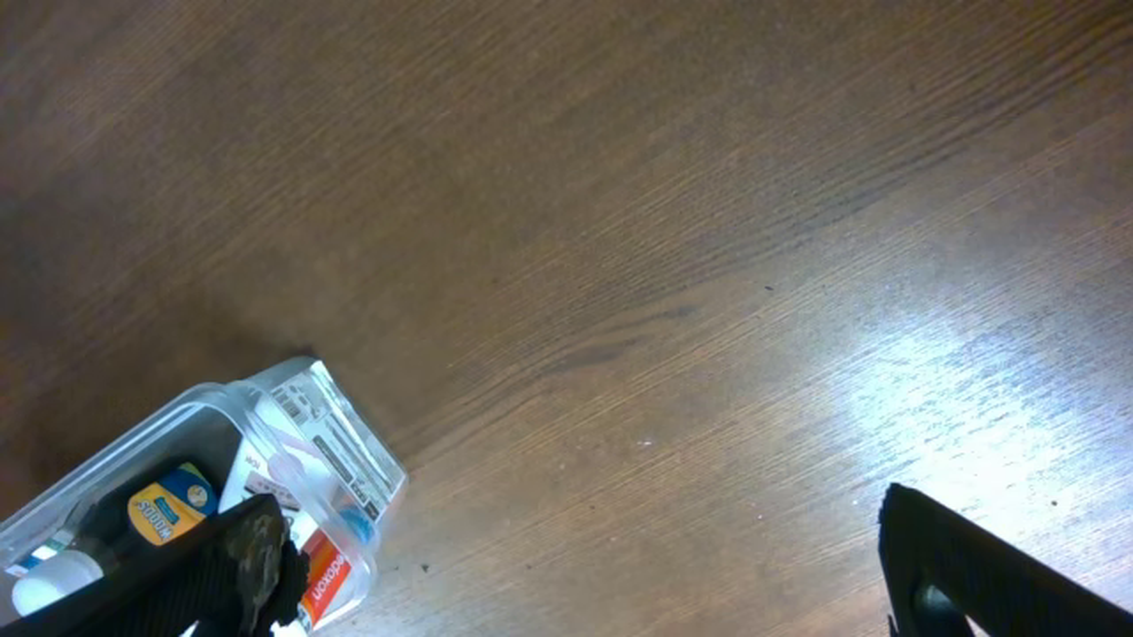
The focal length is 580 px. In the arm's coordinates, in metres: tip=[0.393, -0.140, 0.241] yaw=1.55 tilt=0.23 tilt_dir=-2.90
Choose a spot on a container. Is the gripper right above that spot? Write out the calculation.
Container: pixel (285, 413)
Spot straight below the gripper: (589, 289)
Offset right in the image ≈ -0.155 m
Offset up in the image ≈ -0.056 m
Image right, in the arm's axes = (cos(yaw), sin(yaw)) = (cos(1.55), sin(1.55)) = (0.021, 1.000)
Image up, in the arm's axes = (-sin(yaw), cos(yaw)) = (-1.000, 0.021)
Move = offset right * image right + offset up * image up = -0.155 * (0.021, 1.000) + (-0.056) * (-1.000, 0.021) = (0.053, -0.156) m
New position = tip + move = (0.393, -0.140) + (0.053, -0.156) = (0.446, -0.296) m
Distance to move = sqrt(0.053^2 + (-0.156)^2) = 0.165 m
Lined up (within 0.02 m)? 0.165 >= 0.02, so no
